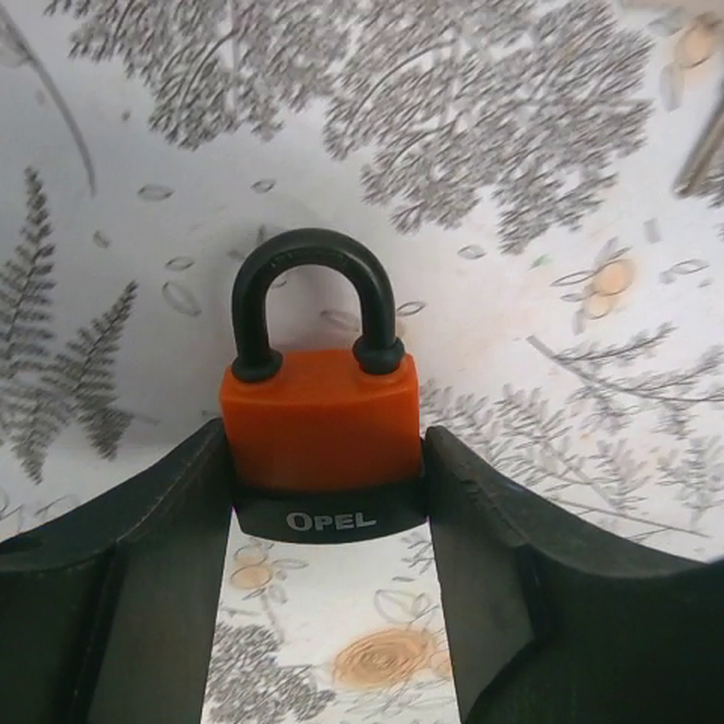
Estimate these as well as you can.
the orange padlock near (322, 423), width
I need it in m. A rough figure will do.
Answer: Looks like 0.04 meters.
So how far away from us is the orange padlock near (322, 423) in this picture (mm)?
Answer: About 121 millimeters.
